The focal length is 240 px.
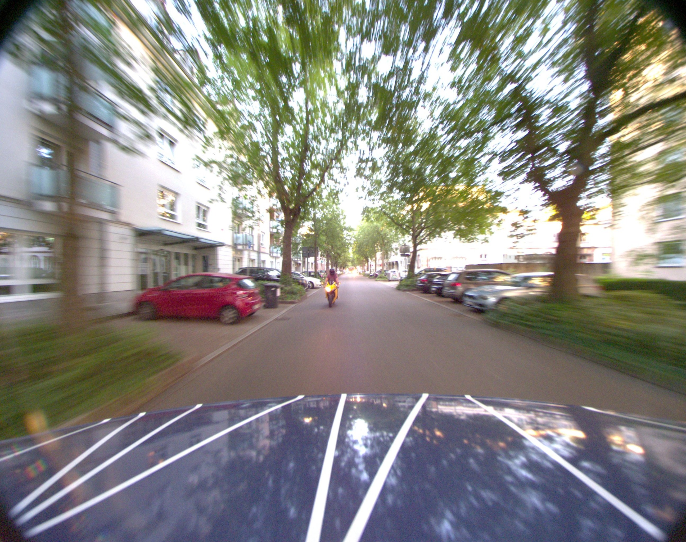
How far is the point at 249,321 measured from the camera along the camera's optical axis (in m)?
8.17

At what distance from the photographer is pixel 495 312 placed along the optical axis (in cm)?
700

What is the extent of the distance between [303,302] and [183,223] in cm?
799

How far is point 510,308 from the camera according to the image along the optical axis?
6629 mm

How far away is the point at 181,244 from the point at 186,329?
27.9ft

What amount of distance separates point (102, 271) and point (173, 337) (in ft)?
18.6

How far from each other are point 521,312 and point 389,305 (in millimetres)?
6054

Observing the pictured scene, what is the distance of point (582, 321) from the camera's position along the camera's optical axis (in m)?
4.86

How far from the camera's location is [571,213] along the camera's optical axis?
5292 millimetres

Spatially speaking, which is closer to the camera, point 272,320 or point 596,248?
point 272,320

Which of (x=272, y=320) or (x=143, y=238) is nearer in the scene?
(x=272, y=320)

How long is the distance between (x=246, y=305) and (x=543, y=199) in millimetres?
8278

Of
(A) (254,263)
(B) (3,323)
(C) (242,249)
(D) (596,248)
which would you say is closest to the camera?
(B) (3,323)

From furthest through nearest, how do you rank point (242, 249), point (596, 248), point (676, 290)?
1. point (596, 248)
2. point (242, 249)
3. point (676, 290)

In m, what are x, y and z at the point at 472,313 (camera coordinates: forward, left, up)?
(9.40, -5.02, -1.55)

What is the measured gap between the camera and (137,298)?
274 inches

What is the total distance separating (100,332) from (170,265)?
12981mm

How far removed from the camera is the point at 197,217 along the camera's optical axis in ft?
48.2

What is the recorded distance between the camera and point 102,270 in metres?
8.82

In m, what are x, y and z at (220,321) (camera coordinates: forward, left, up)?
(6.90, 3.55, -1.38)

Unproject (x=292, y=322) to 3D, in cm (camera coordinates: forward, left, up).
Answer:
(808, 173, -164)

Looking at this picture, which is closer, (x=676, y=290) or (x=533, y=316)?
(x=533, y=316)

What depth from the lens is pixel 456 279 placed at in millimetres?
11135
